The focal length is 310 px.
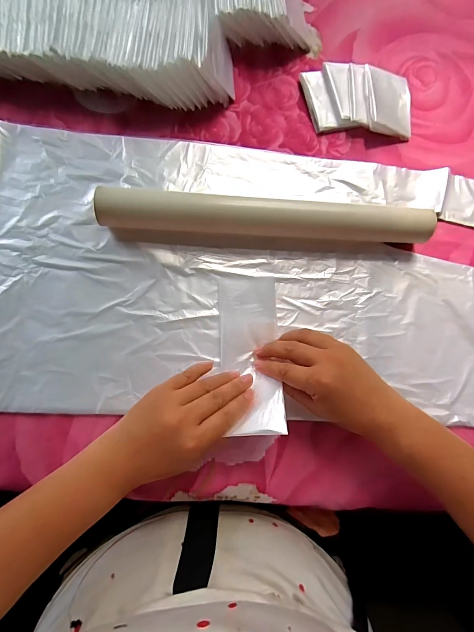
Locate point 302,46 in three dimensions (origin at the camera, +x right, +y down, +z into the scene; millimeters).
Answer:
(84, -343, 389)

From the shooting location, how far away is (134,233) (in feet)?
1.058

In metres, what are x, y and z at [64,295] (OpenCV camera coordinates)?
(-0.179, -0.021, 0.319)

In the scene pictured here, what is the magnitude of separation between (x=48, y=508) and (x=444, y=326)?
41.9 cm

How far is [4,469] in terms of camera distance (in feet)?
0.946

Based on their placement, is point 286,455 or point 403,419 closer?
point 403,419

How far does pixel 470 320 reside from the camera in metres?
0.352

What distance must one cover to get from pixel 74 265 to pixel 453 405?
43.6cm

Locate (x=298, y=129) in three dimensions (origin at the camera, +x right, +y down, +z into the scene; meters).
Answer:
(0.076, -0.229, 0.374)

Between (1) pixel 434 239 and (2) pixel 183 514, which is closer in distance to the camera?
(2) pixel 183 514

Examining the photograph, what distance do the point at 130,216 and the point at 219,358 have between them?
6.75 inches

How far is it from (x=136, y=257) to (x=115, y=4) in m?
0.268

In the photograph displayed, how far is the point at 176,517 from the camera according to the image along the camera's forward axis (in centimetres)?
32.4

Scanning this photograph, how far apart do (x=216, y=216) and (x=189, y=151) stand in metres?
0.083

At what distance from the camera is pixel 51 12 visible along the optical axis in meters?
0.319

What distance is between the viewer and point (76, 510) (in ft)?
0.762

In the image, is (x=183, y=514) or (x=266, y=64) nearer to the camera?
(x=183, y=514)

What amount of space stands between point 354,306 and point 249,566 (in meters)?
0.278

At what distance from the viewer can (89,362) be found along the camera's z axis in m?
0.310

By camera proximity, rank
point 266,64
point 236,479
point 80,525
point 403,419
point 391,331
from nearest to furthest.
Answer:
point 80,525 → point 403,419 → point 236,479 → point 391,331 → point 266,64

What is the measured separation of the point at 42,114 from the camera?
0.346 metres

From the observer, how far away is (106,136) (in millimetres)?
344

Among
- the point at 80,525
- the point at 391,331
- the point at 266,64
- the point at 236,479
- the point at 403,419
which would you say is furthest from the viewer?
the point at 266,64
